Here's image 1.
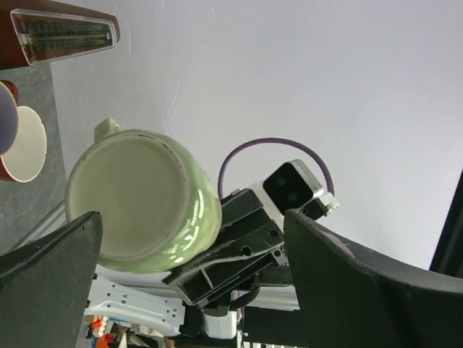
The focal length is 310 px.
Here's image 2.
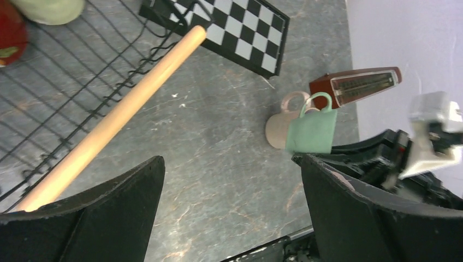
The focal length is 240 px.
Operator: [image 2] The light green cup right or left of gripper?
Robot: Right
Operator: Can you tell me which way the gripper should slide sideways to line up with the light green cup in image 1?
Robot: Left
